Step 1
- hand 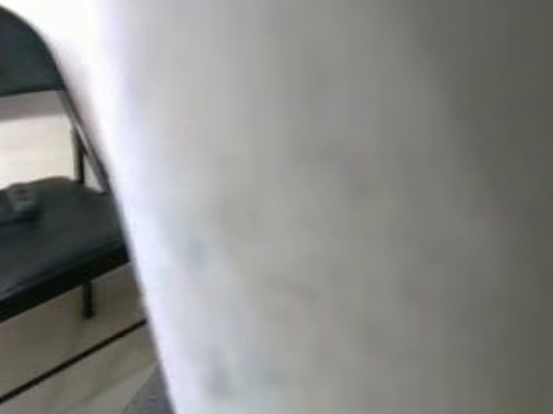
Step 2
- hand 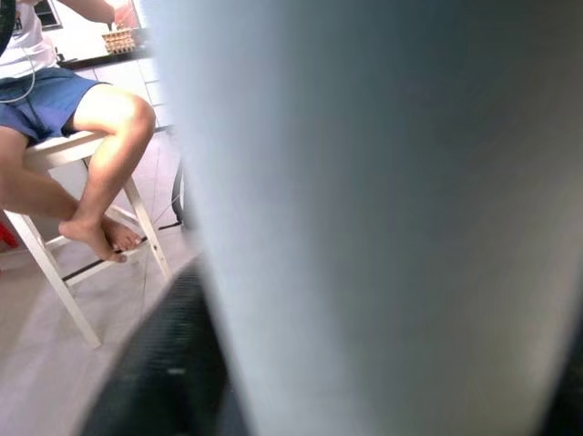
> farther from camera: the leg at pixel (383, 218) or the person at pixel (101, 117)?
The person, I'd say.
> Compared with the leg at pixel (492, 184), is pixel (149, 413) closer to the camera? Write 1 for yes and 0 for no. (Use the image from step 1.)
0
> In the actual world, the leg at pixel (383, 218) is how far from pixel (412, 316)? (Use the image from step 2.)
0.018 m or so.
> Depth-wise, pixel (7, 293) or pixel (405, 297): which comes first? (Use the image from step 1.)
The closer one is pixel (405, 297).
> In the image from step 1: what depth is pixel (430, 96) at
Maybe 0.044 m.
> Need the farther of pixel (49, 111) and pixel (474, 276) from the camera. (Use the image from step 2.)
It would be pixel (49, 111).
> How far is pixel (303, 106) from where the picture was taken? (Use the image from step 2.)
Roughly 0.050 m from the viewpoint.
